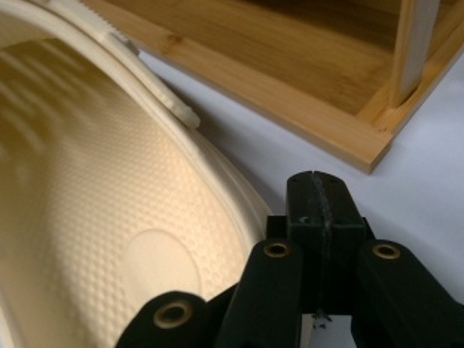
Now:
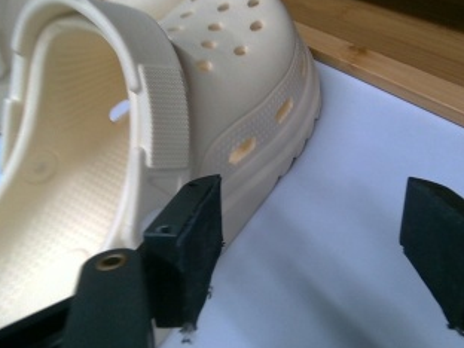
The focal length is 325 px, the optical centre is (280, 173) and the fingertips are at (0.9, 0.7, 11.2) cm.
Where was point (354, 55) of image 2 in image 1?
[169, 45]
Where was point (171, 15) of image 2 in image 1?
out of view
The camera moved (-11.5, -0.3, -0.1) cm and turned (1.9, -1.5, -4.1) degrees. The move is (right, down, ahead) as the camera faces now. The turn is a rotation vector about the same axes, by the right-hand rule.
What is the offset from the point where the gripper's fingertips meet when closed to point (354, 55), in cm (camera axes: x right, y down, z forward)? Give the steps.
In image 1: (169, 45)
Lens distortion: small
Corrected for the turn = (169, 45) rotated by (-1.9, 1.5, 4.1) degrees = (189, 51)
Shift in x = 189 - 354 = -165 px
Pixels from centre = 189 - 280 = -91 px
Depth = (focal length * move right - pixels from centre * move ahead) / shift = (325 * (-11.5) - (-91) * (-0.1)) / (-165) = (-3737.5 - 9.1) / (-165) = -3746.6 / (-165) = 22.7 cm
Right of the camera = (x - centre x) * depth / focal length = (354 - 280) * 22.7 / 325 = 5.2 cm
Down from the camera = (y - centre y) * depth / focal length = (55 - 173) * 22.7 / 325 = -8.2 cm
Offset = (right, down, depth) - fingertips = (5.2, -8.2, 22.7) - (0.9, 0.7, 11.2) = (4.3, -8.9, 11.5) cm
If I closed now, would that point be between the fingertips? no
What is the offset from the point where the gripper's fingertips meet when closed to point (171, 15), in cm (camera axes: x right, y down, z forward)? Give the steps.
In image 1: out of view, so can't triangulate
Estimated depth ~ 18.6 cm
Right of the camera ~ -6.3 cm
Down from the camera ~ -9.2 cm
Offset = (right, down, depth) - fingertips = (-6.3, -9.2, 18.6) - (0.9, 0.7, 11.2) = (-7.2, -9.9, 7.4) cm
If I closed now, would that point be between the fingertips? no
